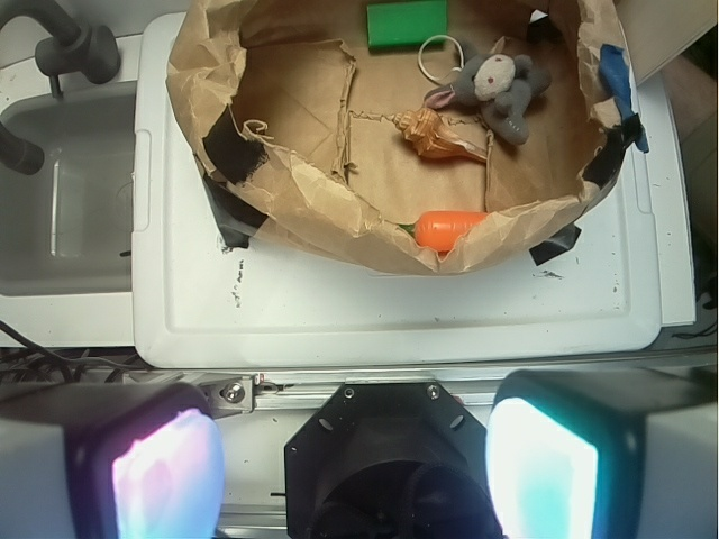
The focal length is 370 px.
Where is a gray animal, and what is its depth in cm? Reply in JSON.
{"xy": [495, 83], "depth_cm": 23.8}
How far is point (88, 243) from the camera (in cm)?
35.7
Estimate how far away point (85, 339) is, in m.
0.294
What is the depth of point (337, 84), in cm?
28.2
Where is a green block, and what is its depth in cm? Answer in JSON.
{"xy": [402, 23], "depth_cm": 27.0}
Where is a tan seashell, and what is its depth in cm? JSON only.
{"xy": [422, 128], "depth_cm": 25.1}
